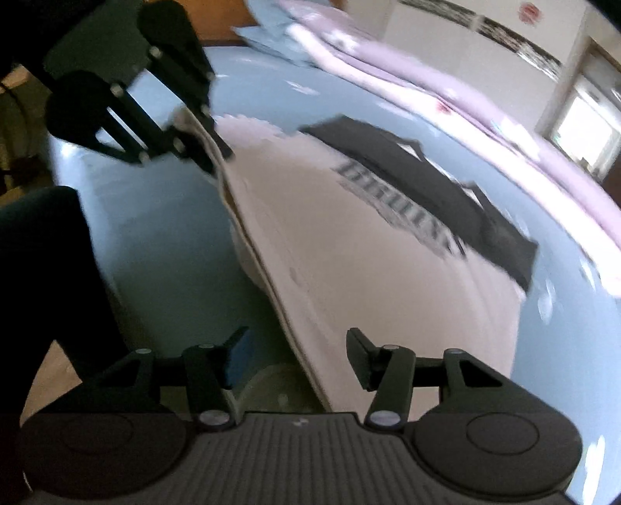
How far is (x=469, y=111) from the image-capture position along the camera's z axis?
2.320 ft

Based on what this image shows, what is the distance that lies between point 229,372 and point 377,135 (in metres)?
0.580

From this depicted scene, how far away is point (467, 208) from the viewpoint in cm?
43.4

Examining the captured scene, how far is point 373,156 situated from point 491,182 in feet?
1.363

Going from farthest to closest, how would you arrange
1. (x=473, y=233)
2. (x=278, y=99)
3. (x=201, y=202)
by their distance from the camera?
(x=278, y=99), (x=473, y=233), (x=201, y=202)

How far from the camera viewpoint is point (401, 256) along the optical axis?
1.053ft

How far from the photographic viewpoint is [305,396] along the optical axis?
19.8 centimetres

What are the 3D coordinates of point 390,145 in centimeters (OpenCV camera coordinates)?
(18.2, -24.6, 52.8)

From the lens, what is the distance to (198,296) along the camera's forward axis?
233 millimetres

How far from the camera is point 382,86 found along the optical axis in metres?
0.861

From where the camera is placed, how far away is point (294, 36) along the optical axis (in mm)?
942

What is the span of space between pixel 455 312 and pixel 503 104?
2319 millimetres

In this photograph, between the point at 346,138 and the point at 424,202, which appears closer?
the point at 424,202

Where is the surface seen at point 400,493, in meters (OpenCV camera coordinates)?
(0.017, 0.039, 0.036)

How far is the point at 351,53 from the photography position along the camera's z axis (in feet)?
2.848

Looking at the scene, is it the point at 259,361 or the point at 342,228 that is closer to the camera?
the point at 259,361

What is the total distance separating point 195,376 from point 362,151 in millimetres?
476

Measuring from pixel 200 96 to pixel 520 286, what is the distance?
469mm

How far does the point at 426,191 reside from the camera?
1.423 ft

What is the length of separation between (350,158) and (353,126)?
0.546 ft

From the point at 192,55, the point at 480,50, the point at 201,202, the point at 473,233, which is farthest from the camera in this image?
the point at 480,50

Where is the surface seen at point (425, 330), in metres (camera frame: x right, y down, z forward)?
(0.124, 0.063, 0.261)

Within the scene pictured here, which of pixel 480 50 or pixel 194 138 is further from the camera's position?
pixel 480 50
